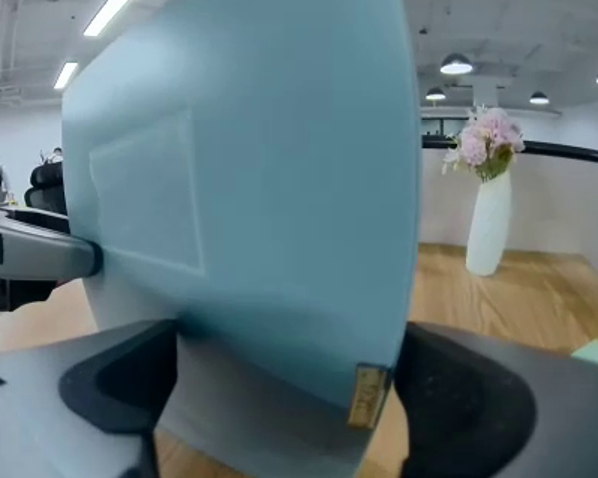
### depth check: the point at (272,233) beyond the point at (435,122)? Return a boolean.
False

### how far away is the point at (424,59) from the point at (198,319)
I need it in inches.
About 209.4in.

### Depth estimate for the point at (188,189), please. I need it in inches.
About 3.1in.

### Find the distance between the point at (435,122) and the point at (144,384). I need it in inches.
About 250.6in.

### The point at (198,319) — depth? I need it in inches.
About 3.8in.

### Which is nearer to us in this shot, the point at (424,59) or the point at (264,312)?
The point at (264,312).

